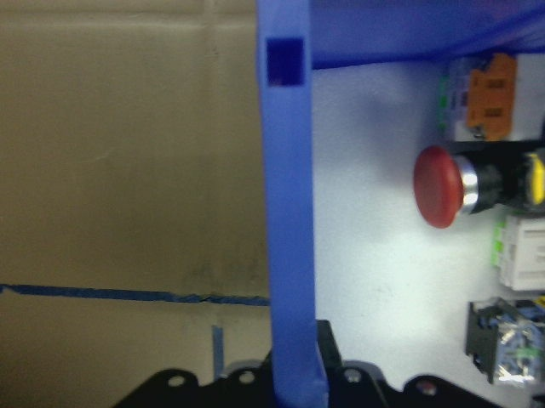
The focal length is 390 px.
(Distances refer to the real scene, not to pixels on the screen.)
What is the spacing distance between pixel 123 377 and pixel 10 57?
30.5 centimetres

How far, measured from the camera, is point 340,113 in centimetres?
27.6

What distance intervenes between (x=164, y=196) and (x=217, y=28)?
14.4 centimetres

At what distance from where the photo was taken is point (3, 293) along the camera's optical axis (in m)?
0.371

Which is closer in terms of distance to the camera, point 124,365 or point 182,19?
point 182,19

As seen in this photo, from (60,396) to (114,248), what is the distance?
0.565 feet

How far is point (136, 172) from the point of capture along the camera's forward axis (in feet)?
1.106

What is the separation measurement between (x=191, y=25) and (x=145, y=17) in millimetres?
37

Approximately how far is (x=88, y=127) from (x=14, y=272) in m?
0.157

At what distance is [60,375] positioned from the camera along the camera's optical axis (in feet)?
1.265

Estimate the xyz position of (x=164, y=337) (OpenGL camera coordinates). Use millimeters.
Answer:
(-104, -125, -368)

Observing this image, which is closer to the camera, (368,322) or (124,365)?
(368,322)

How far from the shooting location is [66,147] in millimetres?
337

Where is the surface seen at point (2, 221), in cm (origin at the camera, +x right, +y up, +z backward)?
(-24.8, -1.6, -35.6)

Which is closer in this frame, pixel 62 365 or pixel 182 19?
pixel 182 19

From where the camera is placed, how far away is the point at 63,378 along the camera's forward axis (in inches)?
15.19

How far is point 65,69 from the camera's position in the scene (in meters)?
0.323

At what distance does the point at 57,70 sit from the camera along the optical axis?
1.062ft

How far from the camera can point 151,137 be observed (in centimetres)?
33.0

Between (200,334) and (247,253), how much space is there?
92 millimetres

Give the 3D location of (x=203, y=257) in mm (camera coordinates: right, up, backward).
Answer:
(-64, -48, -349)
